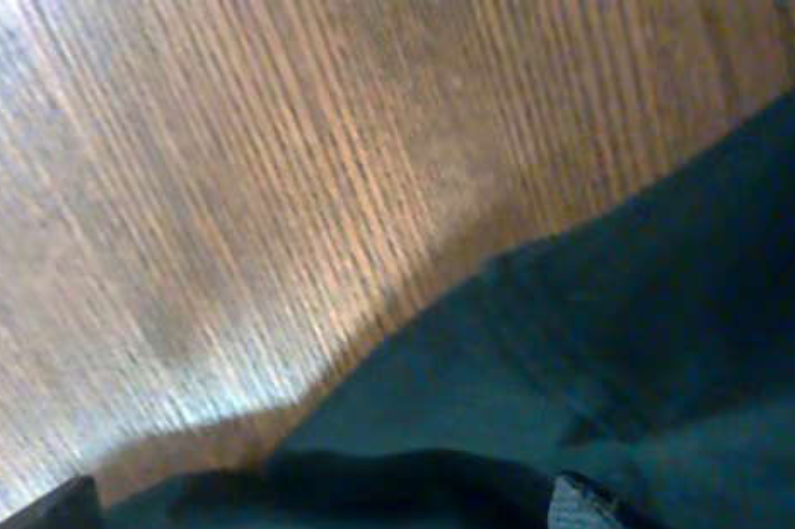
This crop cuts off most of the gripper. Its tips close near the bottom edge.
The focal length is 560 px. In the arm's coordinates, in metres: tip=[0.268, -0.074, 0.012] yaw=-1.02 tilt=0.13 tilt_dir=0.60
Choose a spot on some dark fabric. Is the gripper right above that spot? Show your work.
Dark fabric: pixel (645, 357)
Going straight down, the gripper lands at: (326, 437)
Error right in the image ≈ 0.061 m
Error up in the image ≈ 0.020 m
Image right, in the arm's axes = (cos(yaw), sin(yaw)) = (cos(-1.02), sin(-1.02)) = (0.523, -0.852)
Image up, in the arm's axes = (-sin(yaw), cos(yaw)) = (0.852, 0.523)
Move = error right × image right + error up × image up = 0.061 × (0.523, -0.852) + 0.020 × (0.852, 0.523) = (0.049, -0.042) m
Goal = tip + move = (0.268, -0.074) + (0.049, -0.042) = (0.317, -0.116) m
Length of the move = √(0.049² + (-0.042)²) = 0.065 m
Lined up (within 0.02 m)? 0.065 ≥ 0.02, so no
